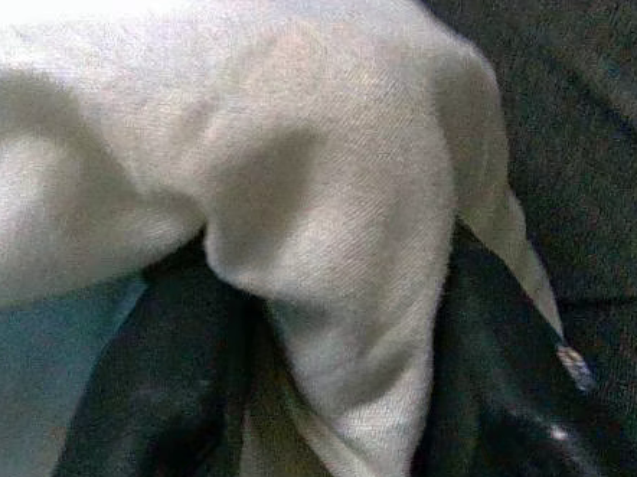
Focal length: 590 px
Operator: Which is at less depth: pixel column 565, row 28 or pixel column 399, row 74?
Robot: Pixel column 399, row 74.
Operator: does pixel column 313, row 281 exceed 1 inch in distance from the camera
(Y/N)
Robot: Y.
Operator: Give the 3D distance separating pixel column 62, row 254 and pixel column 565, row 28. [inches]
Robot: About 7 inches.
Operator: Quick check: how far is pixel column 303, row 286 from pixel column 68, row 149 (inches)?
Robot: About 1 inch.
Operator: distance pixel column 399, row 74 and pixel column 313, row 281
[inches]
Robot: About 1 inch.
